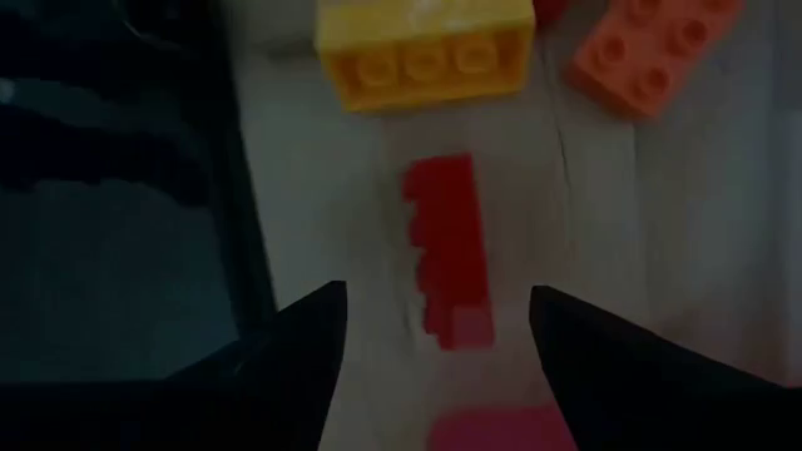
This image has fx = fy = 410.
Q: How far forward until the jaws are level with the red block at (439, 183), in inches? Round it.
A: 1in.
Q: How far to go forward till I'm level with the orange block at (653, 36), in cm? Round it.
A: 4cm.
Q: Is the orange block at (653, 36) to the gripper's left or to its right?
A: Right.
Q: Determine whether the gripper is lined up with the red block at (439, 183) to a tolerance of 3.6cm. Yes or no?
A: Yes.
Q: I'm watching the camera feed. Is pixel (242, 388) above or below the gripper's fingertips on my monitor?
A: Below.
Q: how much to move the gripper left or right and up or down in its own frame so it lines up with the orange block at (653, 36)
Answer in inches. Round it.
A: 3in right, then 3in up.
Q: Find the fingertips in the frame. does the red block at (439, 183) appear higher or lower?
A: Higher.
